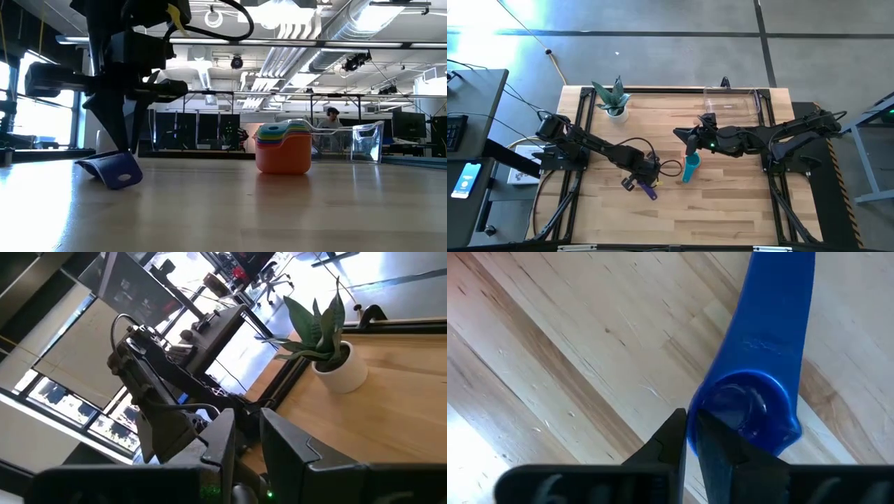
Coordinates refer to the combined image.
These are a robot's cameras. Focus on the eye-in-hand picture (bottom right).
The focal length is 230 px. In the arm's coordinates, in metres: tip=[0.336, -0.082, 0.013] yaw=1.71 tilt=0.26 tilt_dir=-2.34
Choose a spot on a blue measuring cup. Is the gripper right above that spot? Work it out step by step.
Blue measuring cup: at (747, 403)
Going straight down, the gripper lands at: (695, 406)
Offset right in the image ≈ 0.026 m
Offset up in the image ≈ 0.007 m
Image right, in the arm's axes = (cos(yaw), sin(yaw)) = (cos(1.71), sin(1.71)) = (-0.139, 0.990)
Image up, in the arm's axes = (-sin(yaw), cos(yaw)) = (-0.990, -0.139)
Move = offset right * image right + offset up * image up = 0.026 * (-0.139, 0.990) + 0.007 * (-0.990, -0.139) = (-0.011, 0.025) m
Goal = tip + move = (0.336, -0.082) + (-0.011, 0.025) = (0.325, -0.057) m
Length of the move = sqrt((-0.011)^2 + 0.025^2) = 0.027 m
Lined up (within 0.02 m)? 0.027 >= 0.02, so no
